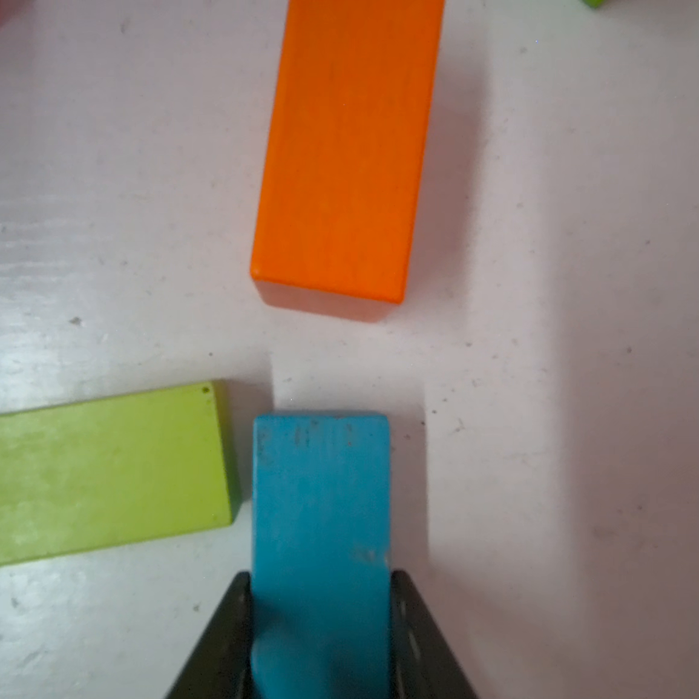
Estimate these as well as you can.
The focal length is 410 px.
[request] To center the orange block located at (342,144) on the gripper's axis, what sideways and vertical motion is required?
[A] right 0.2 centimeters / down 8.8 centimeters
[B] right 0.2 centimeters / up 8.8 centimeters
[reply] [B] right 0.2 centimeters / up 8.8 centimeters
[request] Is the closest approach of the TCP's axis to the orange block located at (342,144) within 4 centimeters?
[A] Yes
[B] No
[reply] [B] No
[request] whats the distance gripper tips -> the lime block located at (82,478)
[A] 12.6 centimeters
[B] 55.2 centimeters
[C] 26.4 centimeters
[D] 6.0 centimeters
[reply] [D] 6.0 centimeters
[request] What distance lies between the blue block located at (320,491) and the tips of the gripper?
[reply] 2.9 centimeters
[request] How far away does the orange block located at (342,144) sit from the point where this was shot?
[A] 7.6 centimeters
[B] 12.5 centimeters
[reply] [A] 7.6 centimeters
